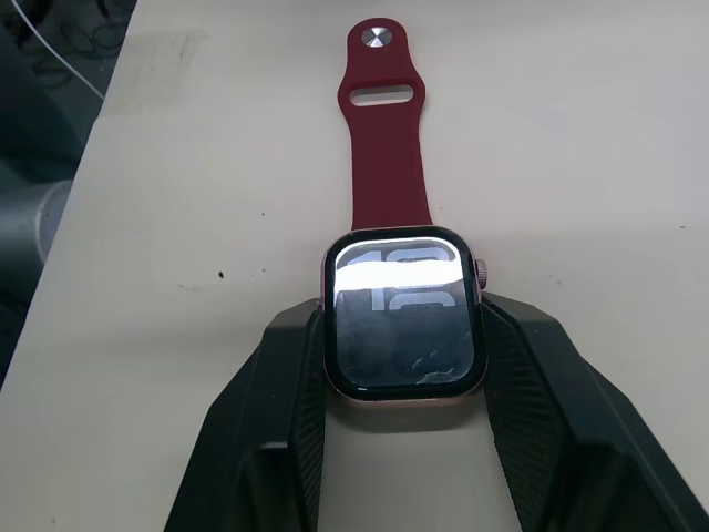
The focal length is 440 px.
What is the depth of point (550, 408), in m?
0.061
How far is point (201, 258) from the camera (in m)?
0.123
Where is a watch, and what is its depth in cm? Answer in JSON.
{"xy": [402, 279], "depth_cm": 9.4}
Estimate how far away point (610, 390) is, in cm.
6.3
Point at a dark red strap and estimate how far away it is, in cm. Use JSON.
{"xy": [388, 171], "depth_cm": 12.4}
